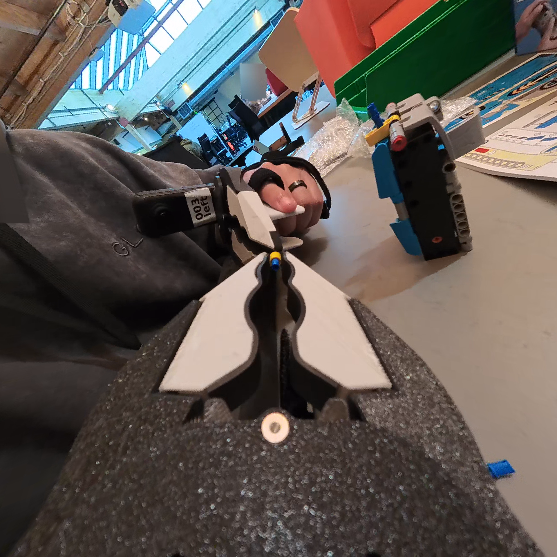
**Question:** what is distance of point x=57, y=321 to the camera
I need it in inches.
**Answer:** 9 in.

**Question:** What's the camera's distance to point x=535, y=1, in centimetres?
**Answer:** 30 cm.

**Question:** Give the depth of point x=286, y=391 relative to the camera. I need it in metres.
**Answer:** 0.19 m.

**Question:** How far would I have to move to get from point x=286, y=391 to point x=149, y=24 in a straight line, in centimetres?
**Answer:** 690 cm.

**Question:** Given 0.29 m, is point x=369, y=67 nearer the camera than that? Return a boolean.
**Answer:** False

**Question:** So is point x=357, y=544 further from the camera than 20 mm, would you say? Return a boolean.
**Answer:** True

